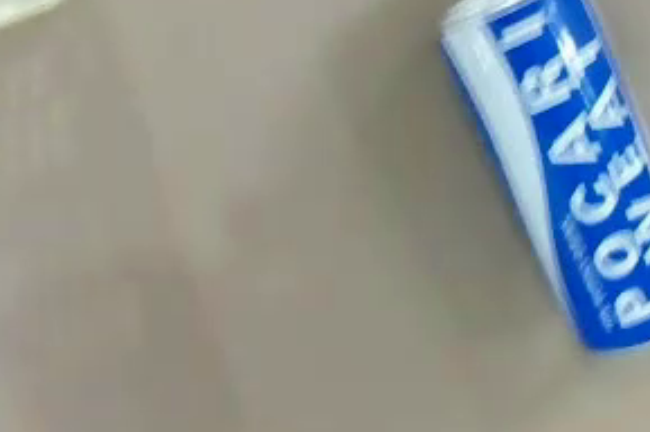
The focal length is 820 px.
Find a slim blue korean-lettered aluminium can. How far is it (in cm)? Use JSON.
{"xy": [527, 48], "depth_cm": 25.0}
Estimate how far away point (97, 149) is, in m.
0.299
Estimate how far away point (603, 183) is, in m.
0.268
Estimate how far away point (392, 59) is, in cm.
29.8
